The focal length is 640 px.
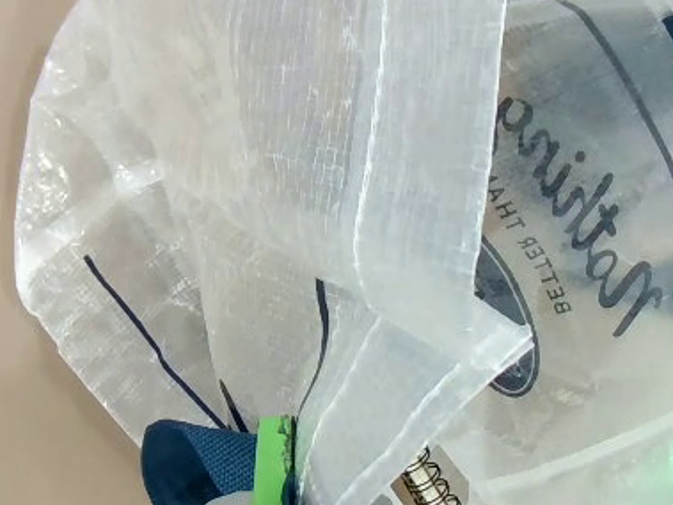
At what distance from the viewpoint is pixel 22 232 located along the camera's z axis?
0.269m

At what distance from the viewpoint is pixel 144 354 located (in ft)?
0.983

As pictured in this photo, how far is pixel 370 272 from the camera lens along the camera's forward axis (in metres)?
0.113

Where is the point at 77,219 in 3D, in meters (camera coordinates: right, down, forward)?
(-0.123, -0.017, 0.287)

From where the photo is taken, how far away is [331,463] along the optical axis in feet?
0.368

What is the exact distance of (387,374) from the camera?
10.9cm

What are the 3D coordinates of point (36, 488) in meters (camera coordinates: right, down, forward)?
(-0.150, 0.114, 0.280)

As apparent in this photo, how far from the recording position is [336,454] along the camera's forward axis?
0.112 meters

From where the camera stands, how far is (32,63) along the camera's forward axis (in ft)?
0.944

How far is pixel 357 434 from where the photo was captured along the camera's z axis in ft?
0.360

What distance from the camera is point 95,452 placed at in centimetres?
29.5
